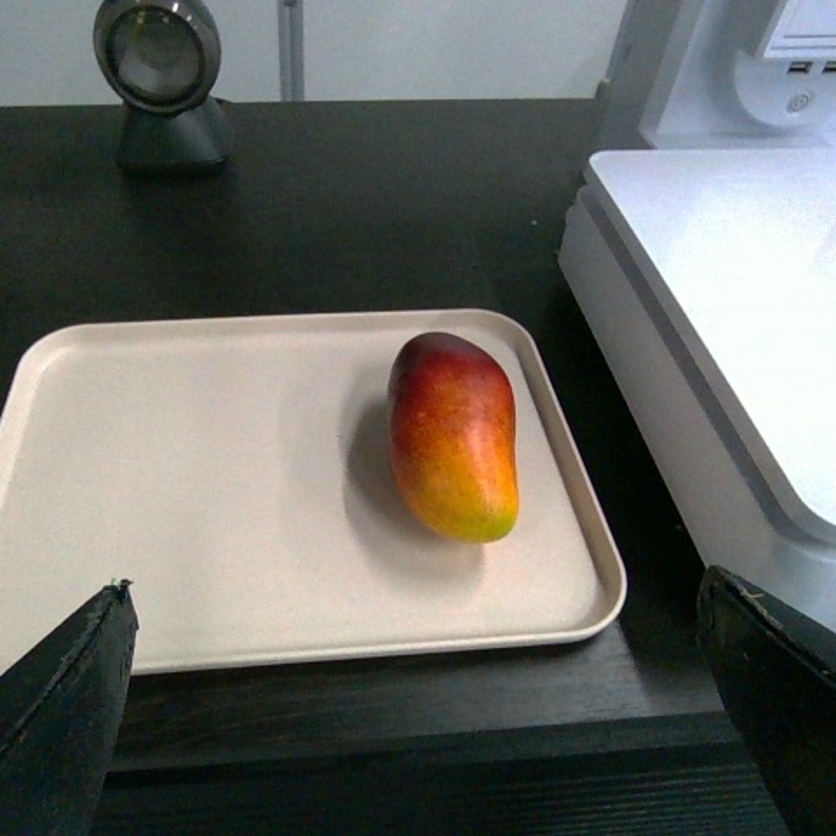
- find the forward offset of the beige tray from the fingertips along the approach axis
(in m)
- 0.208 metres
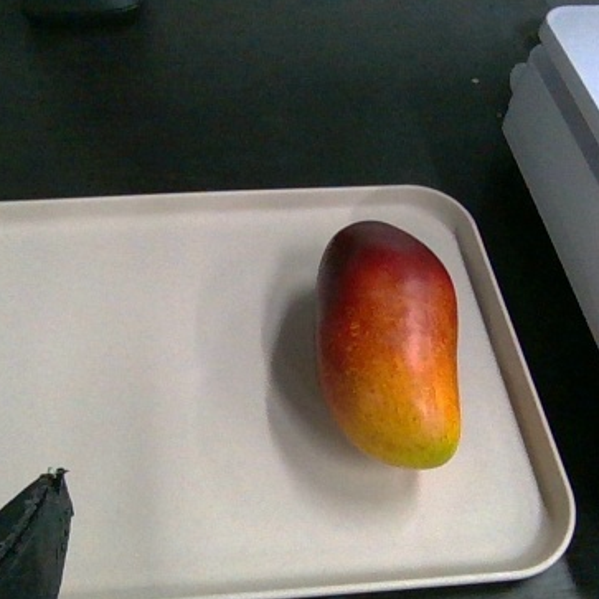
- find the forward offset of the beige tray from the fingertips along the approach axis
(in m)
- 0.192 metres
